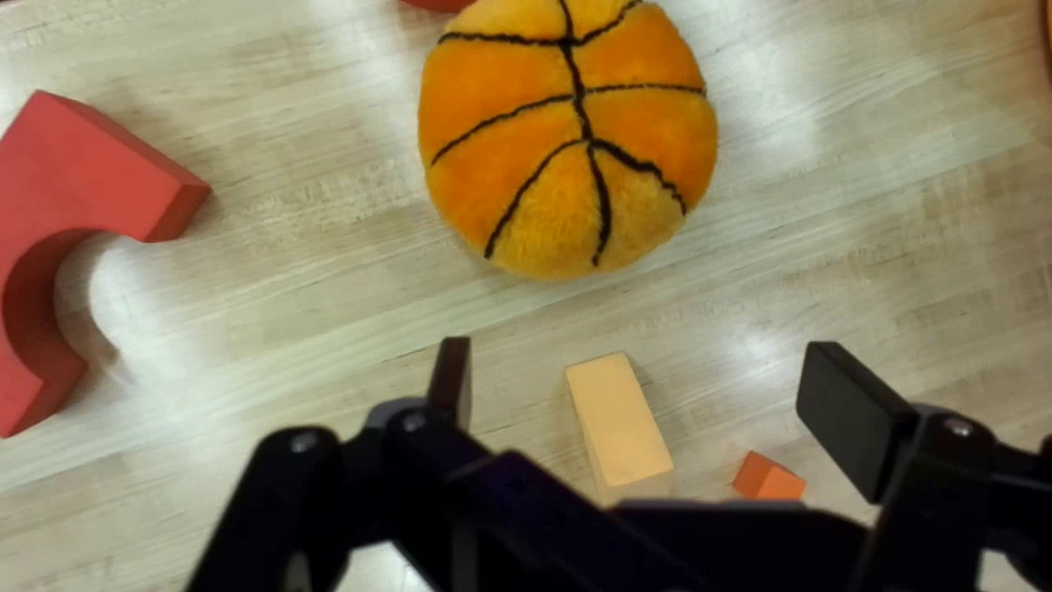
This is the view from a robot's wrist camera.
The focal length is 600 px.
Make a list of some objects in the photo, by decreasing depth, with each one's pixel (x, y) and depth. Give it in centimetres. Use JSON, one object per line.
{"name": "small orange cube", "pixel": [759, 478], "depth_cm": 35.0}
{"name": "orange rectangular block", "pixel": [629, 456], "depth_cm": 31.0}
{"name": "red arch block", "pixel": [69, 173], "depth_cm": 27.2}
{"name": "plush basketball", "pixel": [560, 139], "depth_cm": 23.0}

